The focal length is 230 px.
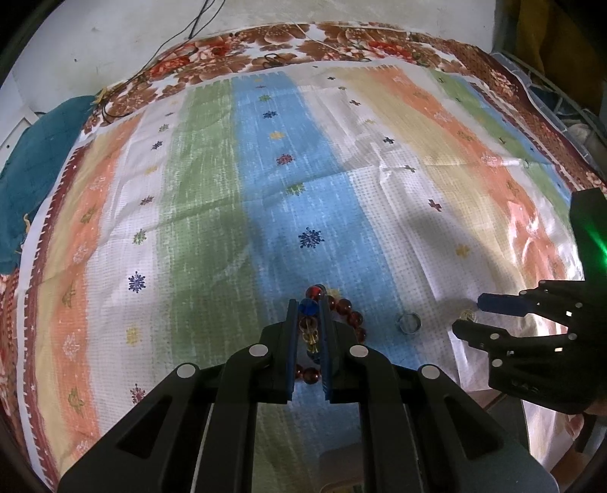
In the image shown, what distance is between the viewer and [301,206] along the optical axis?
0.231m

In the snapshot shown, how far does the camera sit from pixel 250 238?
219 millimetres

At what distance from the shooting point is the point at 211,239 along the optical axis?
21.9 centimetres

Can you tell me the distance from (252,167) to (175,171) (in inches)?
4.40

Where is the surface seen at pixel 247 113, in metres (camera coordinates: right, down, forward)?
(-0.097, -0.221, 0.321)

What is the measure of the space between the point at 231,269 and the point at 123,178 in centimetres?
26.0

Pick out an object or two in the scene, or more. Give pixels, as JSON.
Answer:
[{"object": "gold ring", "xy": [467, 314]}, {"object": "silver ring", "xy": [408, 322]}]

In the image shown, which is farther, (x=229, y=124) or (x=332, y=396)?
(x=229, y=124)

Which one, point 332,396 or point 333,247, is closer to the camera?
point 332,396

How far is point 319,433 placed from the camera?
0.137m

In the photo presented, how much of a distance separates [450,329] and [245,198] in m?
0.241

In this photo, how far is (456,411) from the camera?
4.4 centimetres

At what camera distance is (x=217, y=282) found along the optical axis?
0.652 feet

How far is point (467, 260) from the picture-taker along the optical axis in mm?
196

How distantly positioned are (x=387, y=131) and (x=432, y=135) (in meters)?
0.078

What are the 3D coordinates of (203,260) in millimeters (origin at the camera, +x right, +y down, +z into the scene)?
(-99, 10, 209)

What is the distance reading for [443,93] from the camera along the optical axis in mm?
398
